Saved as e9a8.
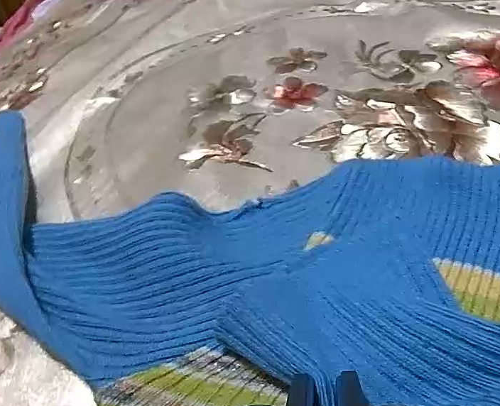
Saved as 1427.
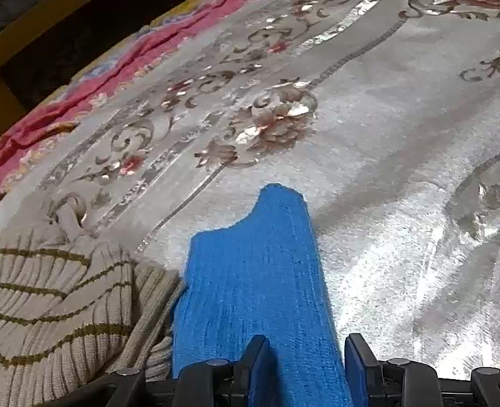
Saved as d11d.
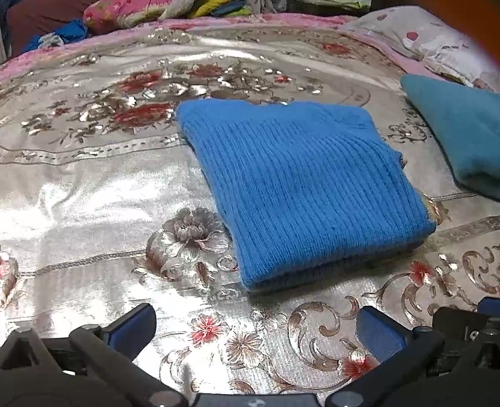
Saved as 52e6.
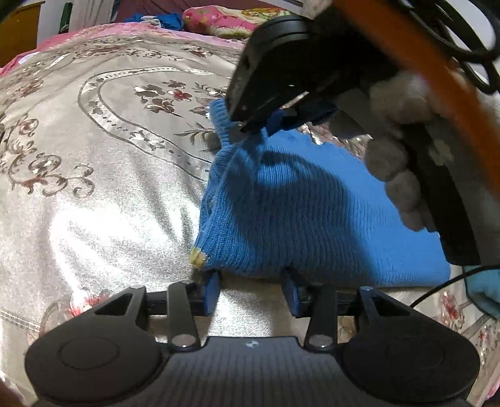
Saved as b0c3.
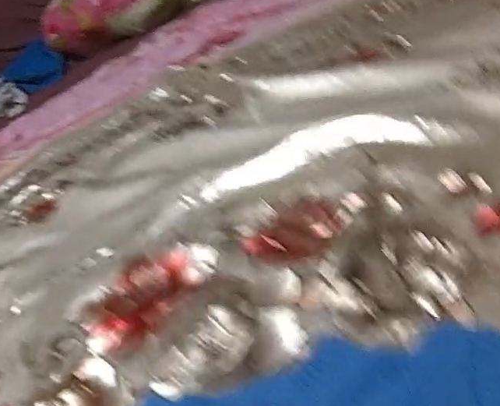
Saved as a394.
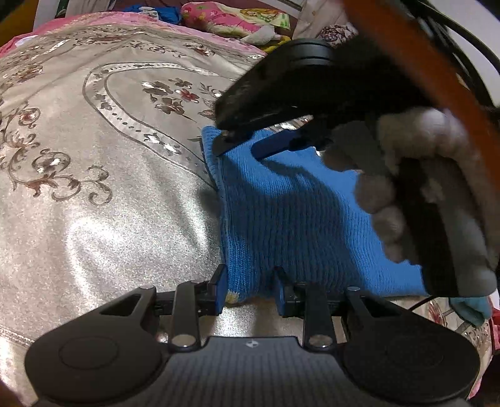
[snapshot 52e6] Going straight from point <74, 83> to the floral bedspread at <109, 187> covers 26.0 centimeters.
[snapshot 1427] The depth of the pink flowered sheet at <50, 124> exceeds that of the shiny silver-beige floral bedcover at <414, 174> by 25.7 centimeters.
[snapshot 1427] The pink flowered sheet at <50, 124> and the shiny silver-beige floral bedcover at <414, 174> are 43.9 centimeters apart.
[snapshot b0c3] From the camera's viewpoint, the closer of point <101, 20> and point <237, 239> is point <237, 239>.
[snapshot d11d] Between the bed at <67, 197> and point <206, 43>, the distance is 58.0 centimeters.
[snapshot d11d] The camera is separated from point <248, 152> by 24.6 centimeters.
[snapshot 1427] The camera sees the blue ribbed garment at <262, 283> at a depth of 19.0 centimeters.
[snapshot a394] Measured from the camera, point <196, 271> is 15.2 centimeters away.
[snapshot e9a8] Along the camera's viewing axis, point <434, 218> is 21.7 centimeters out.
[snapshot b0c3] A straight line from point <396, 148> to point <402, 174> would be 3.5 centimeters long.
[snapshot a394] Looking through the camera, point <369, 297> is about 8.4 centimeters away.
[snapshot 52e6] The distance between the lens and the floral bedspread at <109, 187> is 15.8 centimeters.
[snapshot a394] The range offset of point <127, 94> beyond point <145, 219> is 8.3 centimeters.
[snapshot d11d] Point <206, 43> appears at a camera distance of 69.8 centimeters.
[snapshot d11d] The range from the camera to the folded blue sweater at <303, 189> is 22.6 centimeters.
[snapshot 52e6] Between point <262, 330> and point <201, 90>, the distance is 36.9 centimeters.
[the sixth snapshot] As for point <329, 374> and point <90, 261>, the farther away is point <90, 261>.
